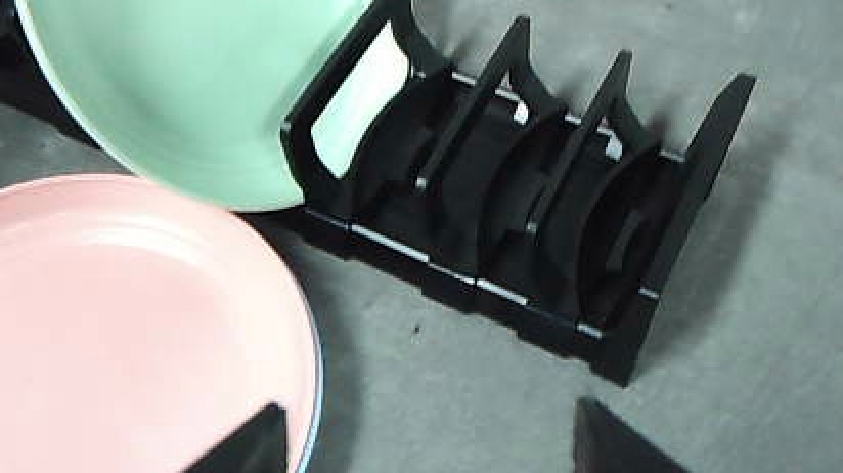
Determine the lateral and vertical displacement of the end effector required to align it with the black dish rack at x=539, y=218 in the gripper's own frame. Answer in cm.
Right by 4.2 centimeters, then down by 5.6 centimeters

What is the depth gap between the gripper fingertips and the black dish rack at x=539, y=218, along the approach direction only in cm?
Roughly 21.6 centimeters

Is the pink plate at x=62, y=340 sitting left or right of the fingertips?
Left

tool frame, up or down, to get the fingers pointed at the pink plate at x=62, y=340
Down

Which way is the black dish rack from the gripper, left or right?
Right

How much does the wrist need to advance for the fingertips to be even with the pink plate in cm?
Roughly 24.7 centimeters

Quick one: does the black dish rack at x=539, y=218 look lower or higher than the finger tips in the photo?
Higher

